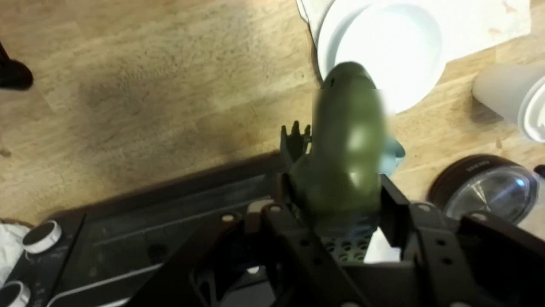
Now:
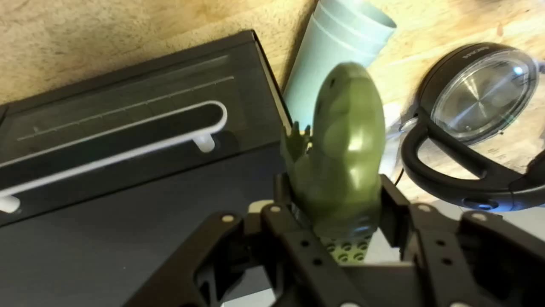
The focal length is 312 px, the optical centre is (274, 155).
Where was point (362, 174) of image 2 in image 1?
moved
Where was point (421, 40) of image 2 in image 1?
[429, 153]
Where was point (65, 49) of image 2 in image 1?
[135, 167]
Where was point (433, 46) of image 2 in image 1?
[439, 157]
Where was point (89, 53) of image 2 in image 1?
[153, 169]
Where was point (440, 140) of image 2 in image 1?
hidden
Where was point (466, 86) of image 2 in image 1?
[475, 192]
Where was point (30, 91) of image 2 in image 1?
[102, 198]
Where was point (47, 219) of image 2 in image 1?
out of view
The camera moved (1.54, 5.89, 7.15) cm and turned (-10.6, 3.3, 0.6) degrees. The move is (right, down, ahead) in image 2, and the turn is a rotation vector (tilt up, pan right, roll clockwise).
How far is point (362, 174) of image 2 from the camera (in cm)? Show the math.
Match in image 1: it moved, so can't triangulate
Estimated depth ≈ 12.5 cm
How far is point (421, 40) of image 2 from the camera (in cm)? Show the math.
Match in image 1: (429, 153)
Lens distortion: small
Without the rotation = (429, 153) rotated by (10.6, -3.3, -0.6) degrees = (409, 94)
Shift in y = 94 - 40 = 54 px
Pixels from centre = 94 - 155 = -61 px
Depth = (focal length * move down - pixels from centre * move ahead) / shift = (312 * 5.89 - (-61) * 7.15) / 54 = (1837.68 - (-436.15)) / 54 = 2273.83 / 54 = 42.1 cm
